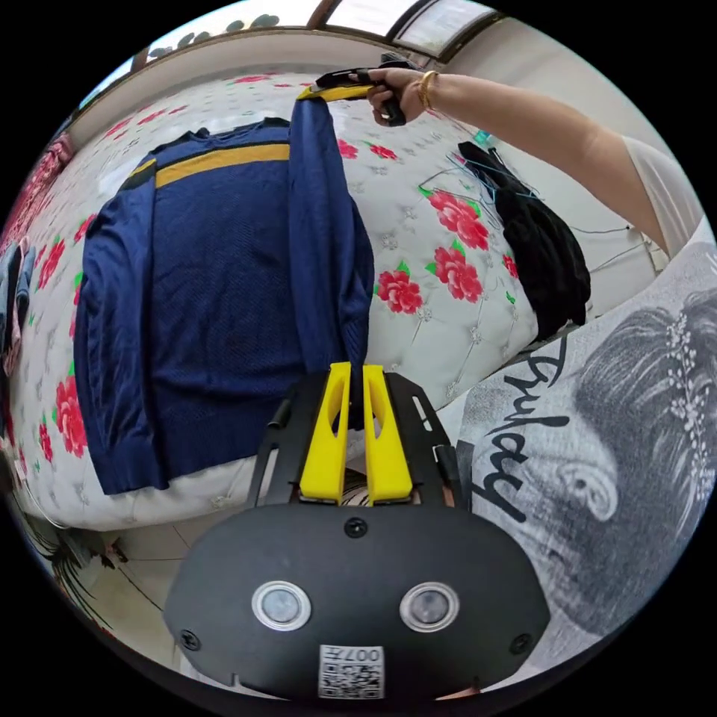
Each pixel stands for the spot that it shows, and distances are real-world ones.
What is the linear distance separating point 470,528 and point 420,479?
0.024 m

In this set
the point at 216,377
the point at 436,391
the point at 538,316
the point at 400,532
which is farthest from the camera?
the point at 538,316

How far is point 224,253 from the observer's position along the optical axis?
8.65 inches

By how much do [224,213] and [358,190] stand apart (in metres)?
0.256

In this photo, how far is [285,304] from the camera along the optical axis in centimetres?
24.8

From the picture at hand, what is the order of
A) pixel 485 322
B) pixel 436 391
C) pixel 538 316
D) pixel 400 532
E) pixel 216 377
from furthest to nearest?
pixel 538 316, pixel 485 322, pixel 436 391, pixel 216 377, pixel 400 532

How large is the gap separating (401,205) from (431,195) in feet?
0.467

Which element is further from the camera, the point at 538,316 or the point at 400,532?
the point at 538,316

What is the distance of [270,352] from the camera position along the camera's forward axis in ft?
0.775

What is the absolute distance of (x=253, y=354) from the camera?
22.9cm

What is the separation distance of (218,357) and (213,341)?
21mm

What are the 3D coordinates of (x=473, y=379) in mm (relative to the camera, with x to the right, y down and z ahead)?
(208, 27, 363)

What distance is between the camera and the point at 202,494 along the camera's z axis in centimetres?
18.6

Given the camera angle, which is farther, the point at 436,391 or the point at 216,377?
the point at 436,391

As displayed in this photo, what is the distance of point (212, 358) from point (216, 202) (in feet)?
0.801

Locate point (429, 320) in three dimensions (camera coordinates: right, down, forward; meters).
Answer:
(0.113, -0.074, 0.339)

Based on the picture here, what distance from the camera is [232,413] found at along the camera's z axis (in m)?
0.212

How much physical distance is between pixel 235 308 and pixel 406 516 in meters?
0.267

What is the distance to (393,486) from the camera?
62 mm

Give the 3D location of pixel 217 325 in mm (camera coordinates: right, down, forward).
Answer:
(-174, -47, 216)

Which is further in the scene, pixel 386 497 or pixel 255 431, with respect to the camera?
pixel 255 431

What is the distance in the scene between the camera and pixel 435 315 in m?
0.345

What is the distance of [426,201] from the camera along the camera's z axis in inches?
15.87
